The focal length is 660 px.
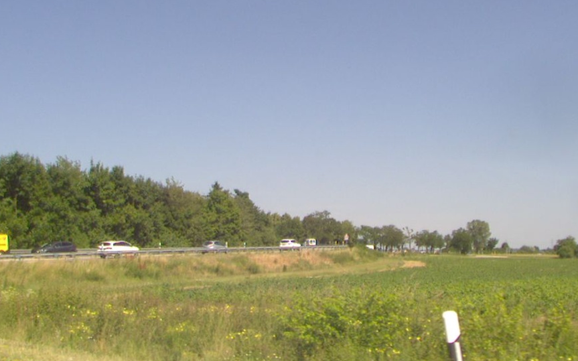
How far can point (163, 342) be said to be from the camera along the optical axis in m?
10.8

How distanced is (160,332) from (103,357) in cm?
167

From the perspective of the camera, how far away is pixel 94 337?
11866 millimetres

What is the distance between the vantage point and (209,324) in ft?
38.4

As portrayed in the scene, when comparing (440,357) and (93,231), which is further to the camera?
(93,231)

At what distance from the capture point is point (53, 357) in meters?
8.37

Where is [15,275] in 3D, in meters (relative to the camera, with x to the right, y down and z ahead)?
(-16.45, 5.52, 38.70)

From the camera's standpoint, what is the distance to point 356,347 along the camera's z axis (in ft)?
30.4

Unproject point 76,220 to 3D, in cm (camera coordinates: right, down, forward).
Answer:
(-2279, 409, 6934)

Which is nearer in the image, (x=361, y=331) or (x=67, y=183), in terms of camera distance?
(x=361, y=331)

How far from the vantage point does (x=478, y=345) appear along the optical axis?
26.8 ft

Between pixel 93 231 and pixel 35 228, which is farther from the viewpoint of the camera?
pixel 93 231

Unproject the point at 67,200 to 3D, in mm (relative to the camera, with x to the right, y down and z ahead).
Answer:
(-23415, 2056, 68673)

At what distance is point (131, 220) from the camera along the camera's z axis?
75812mm

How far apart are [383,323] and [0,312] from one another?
400 inches

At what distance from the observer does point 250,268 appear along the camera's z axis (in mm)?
66549

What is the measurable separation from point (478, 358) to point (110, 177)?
7113 centimetres

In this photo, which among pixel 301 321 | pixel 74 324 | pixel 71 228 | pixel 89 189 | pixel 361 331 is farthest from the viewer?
pixel 89 189

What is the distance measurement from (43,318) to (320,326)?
7.18m

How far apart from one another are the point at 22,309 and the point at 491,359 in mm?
11422

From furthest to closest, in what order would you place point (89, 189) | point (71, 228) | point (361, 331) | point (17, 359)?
point (89, 189) → point (71, 228) → point (361, 331) → point (17, 359)

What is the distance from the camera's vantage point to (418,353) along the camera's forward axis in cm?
903

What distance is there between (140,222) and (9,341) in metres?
66.7
